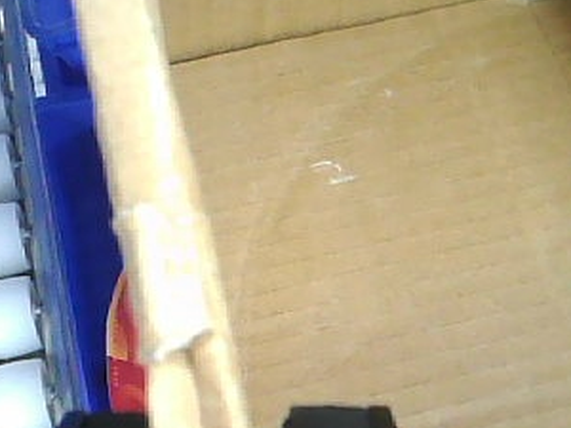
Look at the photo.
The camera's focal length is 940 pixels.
Operator: What's the camera's distance to the spot at pixel (282, 67), in cm?
Robot: About 34.4 centimetres.
Operator: Checking: how far is the spot at pixel (236, 111) from my camera right now, in cm?
Robot: About 33.4 centimetres.
Operator: what is distance of the spot at pixel (387, 77) to the camera
Answer in cm.
Robot: About 34.6 centimetres.
Operator: Give me the range from the camera to the spot at pixel (257, 419). Answer in cm.
Robot: About 30.7 centimetres.
